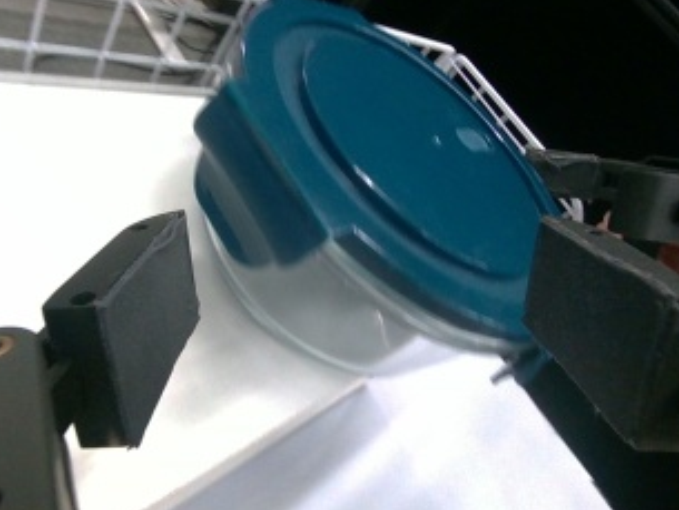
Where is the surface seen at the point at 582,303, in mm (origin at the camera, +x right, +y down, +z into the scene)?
(47, 10, 95)

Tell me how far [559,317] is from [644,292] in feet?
0.08

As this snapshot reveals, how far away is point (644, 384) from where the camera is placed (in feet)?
0.26

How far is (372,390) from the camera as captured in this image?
1.513ft

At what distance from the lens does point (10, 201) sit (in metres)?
0.34

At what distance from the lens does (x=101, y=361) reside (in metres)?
0.07

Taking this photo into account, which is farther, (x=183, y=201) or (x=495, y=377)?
(x=495, y=377)

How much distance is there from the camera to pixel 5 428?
0.06 metres

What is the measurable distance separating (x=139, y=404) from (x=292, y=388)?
0.32 meters

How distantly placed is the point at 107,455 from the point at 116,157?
259 millimetres

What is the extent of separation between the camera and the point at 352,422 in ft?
1.40

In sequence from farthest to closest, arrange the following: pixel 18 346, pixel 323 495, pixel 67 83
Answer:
pixel 67 83 > pixel 323 495 > pixel 18 346

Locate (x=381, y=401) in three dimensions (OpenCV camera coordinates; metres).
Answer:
(0.040, 0.140, 0.460)

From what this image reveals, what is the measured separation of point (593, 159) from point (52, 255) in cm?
35.1

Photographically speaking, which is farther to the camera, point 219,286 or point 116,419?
point 219,286

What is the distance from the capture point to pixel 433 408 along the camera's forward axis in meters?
0.50

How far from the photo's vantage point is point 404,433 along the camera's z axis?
1.489ft

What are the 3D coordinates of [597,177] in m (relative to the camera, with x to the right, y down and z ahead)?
(0.132, -0.040, 0.249)

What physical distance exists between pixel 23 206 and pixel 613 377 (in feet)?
1.28

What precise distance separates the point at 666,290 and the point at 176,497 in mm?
305

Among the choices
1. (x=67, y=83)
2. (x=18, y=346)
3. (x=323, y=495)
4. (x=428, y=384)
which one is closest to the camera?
(x=18, y=346)

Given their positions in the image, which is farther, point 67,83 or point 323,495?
point 67,83

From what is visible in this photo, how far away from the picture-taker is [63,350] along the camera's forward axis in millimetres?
73
